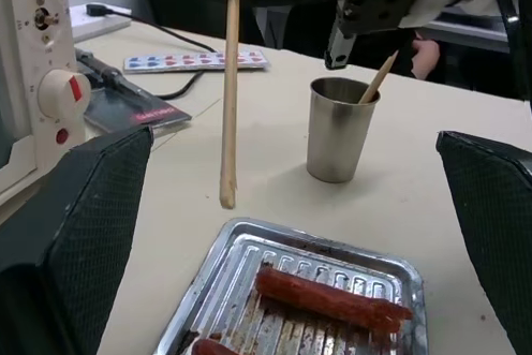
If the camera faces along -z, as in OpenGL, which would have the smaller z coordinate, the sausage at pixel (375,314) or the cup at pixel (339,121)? The cup.
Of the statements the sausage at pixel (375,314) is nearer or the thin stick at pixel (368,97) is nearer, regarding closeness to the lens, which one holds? The sausage is nearer.
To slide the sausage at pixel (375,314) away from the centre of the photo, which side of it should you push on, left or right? Left.
